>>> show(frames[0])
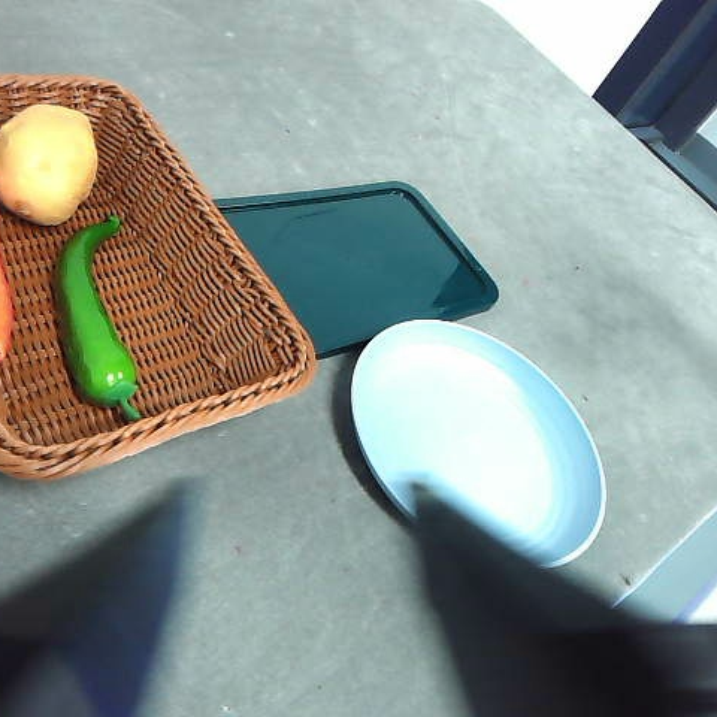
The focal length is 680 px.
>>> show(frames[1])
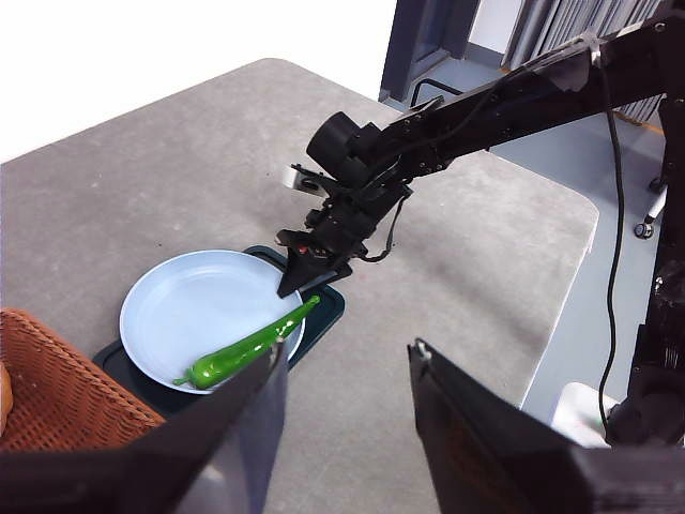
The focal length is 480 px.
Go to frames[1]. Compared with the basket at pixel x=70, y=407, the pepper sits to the right in the photo.
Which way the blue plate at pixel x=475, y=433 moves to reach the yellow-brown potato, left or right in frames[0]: left.
